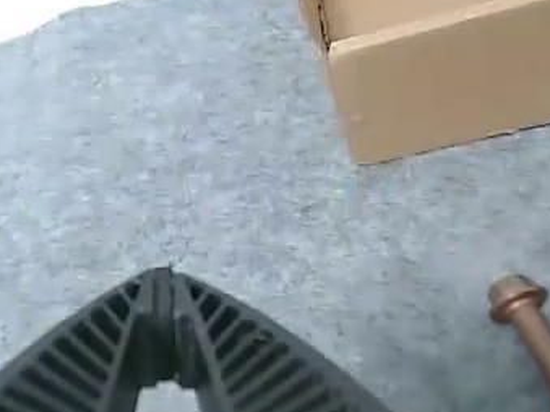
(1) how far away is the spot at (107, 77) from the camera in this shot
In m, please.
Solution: 0.424
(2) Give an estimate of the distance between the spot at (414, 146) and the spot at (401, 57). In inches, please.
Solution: 2.0
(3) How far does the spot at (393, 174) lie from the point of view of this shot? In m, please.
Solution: 0.324
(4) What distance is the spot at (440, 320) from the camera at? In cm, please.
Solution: 27.6
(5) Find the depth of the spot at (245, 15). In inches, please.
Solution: 16.9
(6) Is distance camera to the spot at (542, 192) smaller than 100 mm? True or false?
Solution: false
